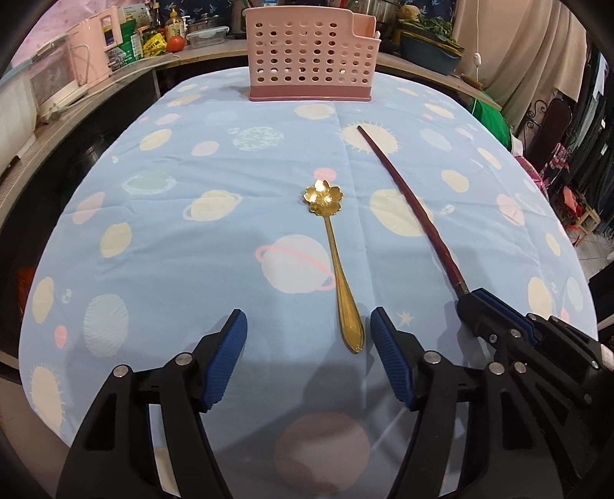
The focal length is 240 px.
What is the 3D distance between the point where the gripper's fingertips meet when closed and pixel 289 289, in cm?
1.6

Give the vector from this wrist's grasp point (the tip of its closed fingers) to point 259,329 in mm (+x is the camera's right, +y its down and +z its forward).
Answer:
(-26, 9, -10)

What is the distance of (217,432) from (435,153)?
12.42 inches

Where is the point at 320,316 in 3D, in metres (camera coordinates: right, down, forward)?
(0.007, 0.037, 0.127)

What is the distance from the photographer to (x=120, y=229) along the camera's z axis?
0.150 m

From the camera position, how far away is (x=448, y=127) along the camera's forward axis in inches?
11.23

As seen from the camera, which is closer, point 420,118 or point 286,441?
point 286,441

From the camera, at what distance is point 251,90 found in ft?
0.910

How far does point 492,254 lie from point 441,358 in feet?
0.469

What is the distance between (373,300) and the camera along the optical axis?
13.3 cm

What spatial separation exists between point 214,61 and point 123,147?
0.449 m

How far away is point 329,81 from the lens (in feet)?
0.895

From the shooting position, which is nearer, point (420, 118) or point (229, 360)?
point (229, 360)

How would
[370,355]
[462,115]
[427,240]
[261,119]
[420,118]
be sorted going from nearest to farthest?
[370,355]
[427,240]
[261,119]
[420,118]
[462,115]

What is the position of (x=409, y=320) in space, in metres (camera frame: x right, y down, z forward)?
(0.061, 0.042, 0.127)

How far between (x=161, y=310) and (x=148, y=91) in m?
0.700

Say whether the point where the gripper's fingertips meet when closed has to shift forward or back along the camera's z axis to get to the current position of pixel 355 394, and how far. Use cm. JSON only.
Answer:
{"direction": "back", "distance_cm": 2.8}

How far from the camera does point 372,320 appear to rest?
0.116 m

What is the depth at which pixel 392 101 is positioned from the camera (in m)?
0.313

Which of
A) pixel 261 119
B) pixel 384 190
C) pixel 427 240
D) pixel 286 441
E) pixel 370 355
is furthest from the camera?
pixel 261 119

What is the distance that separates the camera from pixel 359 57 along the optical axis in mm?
245

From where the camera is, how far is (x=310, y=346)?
117 millimetres

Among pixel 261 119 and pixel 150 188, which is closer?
pixel 150 188

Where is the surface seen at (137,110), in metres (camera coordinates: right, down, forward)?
(-0.511, -0.416, 0.479)

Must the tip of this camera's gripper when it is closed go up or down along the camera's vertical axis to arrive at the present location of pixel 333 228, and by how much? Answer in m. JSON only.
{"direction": "up", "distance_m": 0.049}

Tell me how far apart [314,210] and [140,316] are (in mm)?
140

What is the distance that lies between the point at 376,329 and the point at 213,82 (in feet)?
1.645
